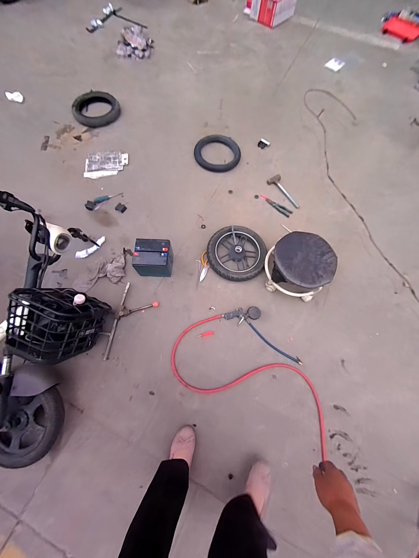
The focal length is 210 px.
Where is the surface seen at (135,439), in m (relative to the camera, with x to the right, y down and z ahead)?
(-0.325, 0.708, 0.903)

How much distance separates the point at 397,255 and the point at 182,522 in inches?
67.77

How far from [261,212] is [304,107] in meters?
1.157

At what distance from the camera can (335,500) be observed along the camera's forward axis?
1.278 feet

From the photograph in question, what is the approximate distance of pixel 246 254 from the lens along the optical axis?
1.225 meters

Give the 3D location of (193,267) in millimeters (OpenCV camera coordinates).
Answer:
(-92, -67, 1188)

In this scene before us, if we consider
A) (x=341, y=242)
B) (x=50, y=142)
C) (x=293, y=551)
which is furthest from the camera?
(x=50, y=142)

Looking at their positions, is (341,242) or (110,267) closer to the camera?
(110,267)

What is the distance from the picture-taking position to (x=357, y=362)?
102.9 cm

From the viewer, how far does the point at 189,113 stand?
1.659m

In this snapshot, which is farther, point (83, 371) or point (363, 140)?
point (363, 140)

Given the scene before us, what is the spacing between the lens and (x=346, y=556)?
28.8 cm

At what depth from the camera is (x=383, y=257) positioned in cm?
123.4

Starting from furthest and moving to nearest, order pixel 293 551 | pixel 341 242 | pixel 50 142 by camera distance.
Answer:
pixel 50 142
pixel 341 242
pixel 293 551

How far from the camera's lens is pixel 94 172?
1.407 meters

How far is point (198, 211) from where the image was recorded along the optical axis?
131.6 cm

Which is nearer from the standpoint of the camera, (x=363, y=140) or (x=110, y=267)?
(x=110, y=267)

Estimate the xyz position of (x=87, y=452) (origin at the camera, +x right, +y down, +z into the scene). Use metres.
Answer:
(-0.520, 0.742, 0.877)

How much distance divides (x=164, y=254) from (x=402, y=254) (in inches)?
55.38

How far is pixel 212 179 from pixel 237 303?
2.867 ft

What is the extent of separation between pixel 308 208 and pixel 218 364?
114.4 cm

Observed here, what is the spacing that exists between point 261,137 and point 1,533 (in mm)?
2496

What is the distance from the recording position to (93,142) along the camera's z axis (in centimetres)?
150.1
